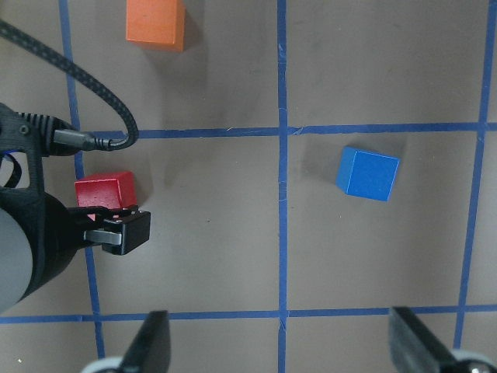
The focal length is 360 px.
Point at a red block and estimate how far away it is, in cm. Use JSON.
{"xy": [111, 190], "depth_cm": 39.1}
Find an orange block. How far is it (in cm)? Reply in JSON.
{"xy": [154, 21], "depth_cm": 35.7}
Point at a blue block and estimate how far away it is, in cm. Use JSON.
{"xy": [366, 172], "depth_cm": 38.8}
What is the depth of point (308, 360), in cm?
49.1
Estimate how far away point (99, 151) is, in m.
0.43
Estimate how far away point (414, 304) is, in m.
0.48
